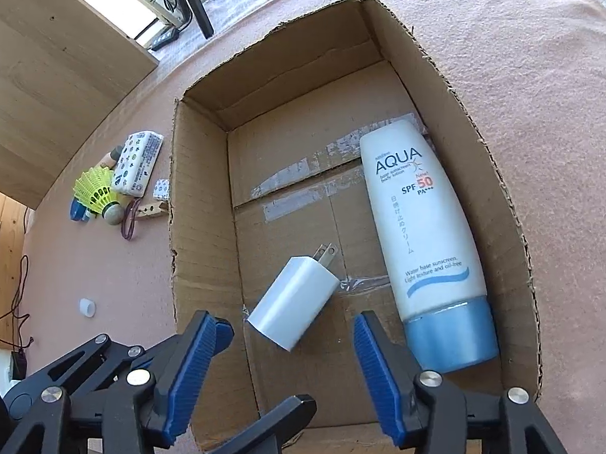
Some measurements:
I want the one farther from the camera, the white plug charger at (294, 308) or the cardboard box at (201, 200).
Farther: the cardboard box
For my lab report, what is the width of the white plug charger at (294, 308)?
Probably around 3 centimeters.
